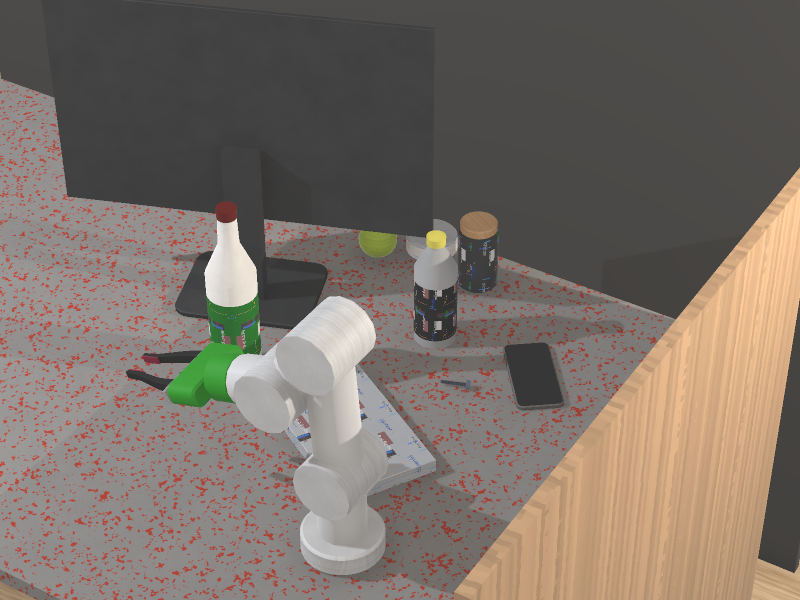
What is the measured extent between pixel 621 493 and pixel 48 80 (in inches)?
76.54

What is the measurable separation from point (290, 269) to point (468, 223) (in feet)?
1.013

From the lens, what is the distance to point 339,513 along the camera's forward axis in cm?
245.5

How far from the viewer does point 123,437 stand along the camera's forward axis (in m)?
2.748

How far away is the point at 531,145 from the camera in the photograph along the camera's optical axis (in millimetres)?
3268

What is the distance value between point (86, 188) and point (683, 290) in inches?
40.98

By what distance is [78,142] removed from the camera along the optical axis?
2.908m

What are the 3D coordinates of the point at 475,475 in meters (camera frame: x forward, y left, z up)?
(2.682, -0.108, -0.250)

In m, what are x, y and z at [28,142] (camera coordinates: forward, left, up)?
(3.377, 0.667, 0.283)

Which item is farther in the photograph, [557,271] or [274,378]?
[557,271]

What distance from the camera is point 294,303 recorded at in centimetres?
298.4

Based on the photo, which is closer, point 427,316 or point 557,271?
point 427,316

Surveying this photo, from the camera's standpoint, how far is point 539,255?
3396 mm

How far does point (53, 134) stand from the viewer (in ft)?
11.147

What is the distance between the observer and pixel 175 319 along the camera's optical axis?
2.969 meters

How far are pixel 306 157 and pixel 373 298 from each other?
0.290m

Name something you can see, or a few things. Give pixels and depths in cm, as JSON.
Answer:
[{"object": "phone", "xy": [533, 376], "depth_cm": 284.3}]

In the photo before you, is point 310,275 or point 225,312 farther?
point 310,275
